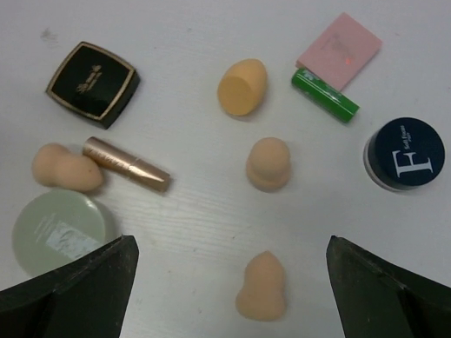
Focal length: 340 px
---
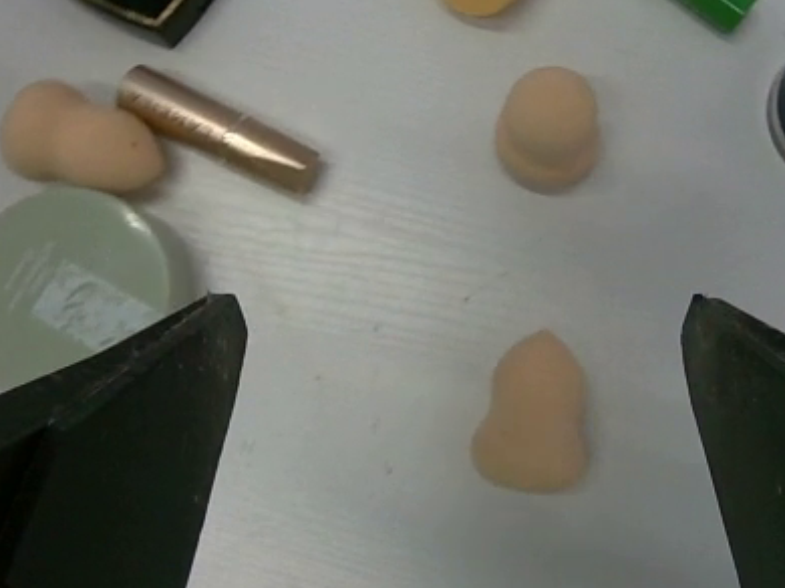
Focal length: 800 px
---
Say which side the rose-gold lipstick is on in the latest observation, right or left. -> Left
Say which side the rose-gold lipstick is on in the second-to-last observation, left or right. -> Left
